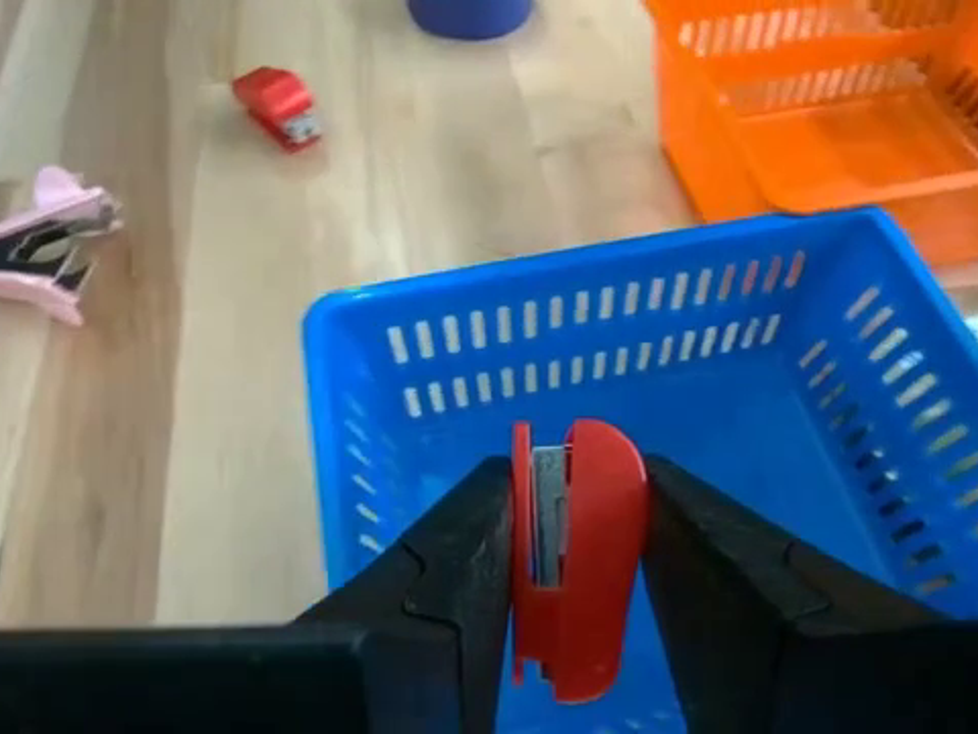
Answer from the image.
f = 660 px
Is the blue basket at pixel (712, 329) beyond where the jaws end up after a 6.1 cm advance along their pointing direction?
Yes.

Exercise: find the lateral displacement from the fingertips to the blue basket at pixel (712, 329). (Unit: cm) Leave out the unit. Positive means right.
4.7

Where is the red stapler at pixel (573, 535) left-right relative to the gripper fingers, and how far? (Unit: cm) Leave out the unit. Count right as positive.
-0.3

